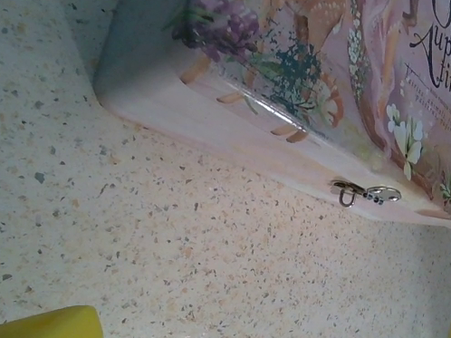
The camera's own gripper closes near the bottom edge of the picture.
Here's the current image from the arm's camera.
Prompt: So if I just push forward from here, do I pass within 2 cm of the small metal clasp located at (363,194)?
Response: No.

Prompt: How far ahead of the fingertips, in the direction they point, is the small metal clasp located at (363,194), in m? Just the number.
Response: 0.09

